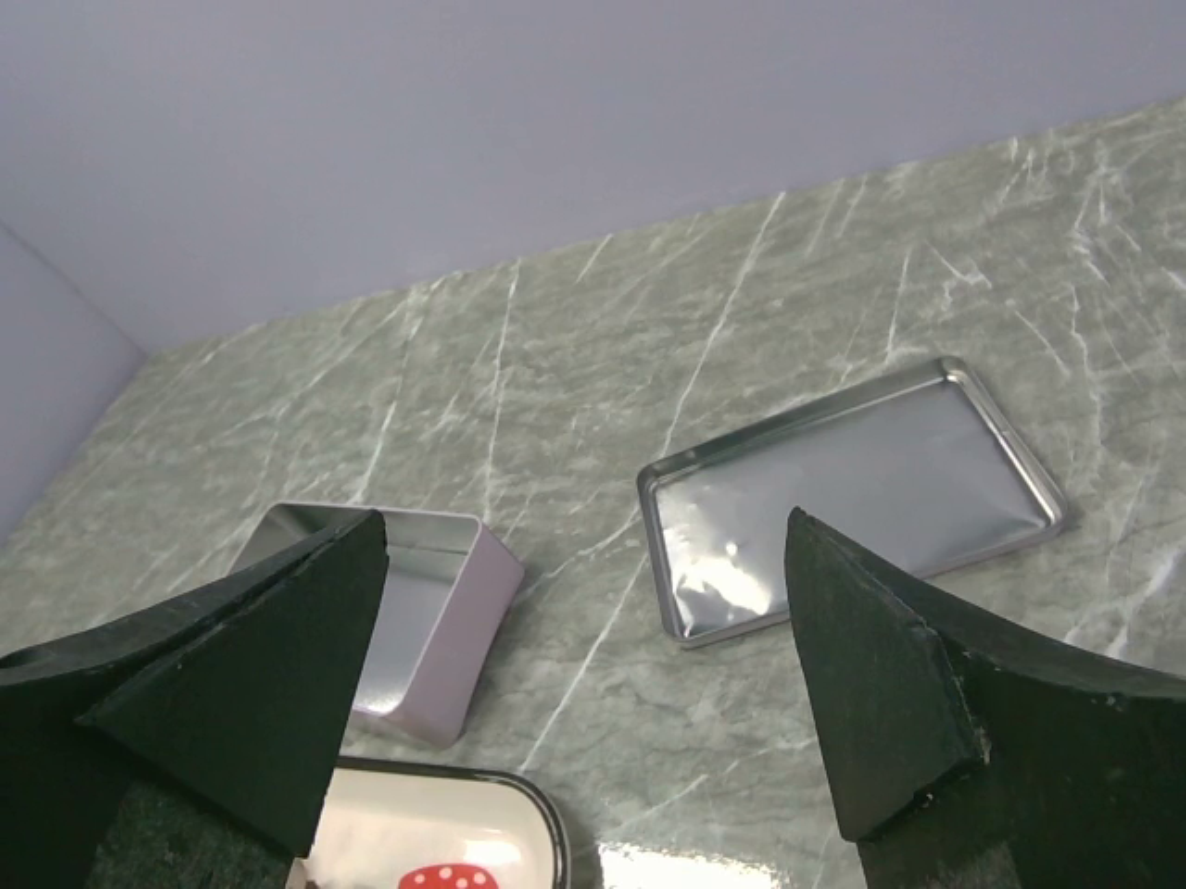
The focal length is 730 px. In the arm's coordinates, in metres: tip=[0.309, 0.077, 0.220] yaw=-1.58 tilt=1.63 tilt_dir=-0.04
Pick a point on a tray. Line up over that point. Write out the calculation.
Tray: pixel (908, 458)
Spot straight below the gripper: (812, 817)
Error right in the image ≈ 0.080 m
Error up in the image ≈ 0.165 m
Image right, in the arm's axes = (cos(yaw), sin(yaw)) = (cos(-1.58), sin(-1.58)) = (-0.009, -1.000)
Image up, in the arm's axes = (-sin(yaw), cos(yaw)) = (1.000, -0.009)
Move = error right × image right + error up × image up = 0.080 × (-0.009, -1.000) + 0.165 × (1.000, -0.009) = (0.164, -0.081) m
Target = tip + move = (0.309, 0.077) + (0.164, -0.081) = (0.473, -0.004) m
Length of the move = √(0.164² + (-0.081)²) = 0.183 m
Already lined up (within 0.02 m)? 0.183 ≥ 0.02, so no
